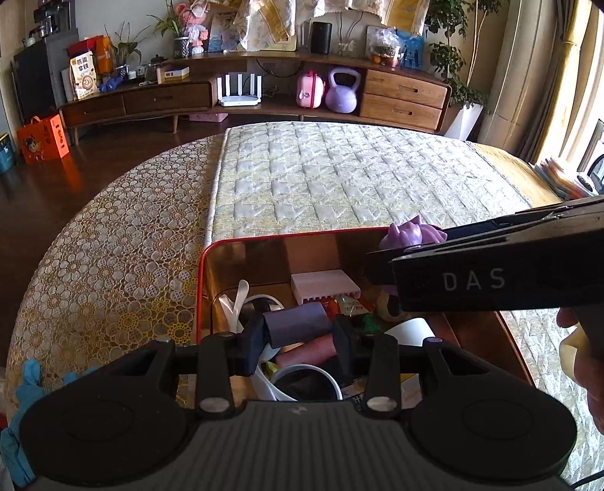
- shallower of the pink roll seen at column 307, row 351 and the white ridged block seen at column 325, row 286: pink roll
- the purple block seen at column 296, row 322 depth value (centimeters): 14.0
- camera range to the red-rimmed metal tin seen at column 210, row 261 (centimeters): 17.5
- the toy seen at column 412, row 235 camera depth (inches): 5.8
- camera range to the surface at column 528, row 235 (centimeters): 6.1
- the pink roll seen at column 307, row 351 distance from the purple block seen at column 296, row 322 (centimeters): 3.4
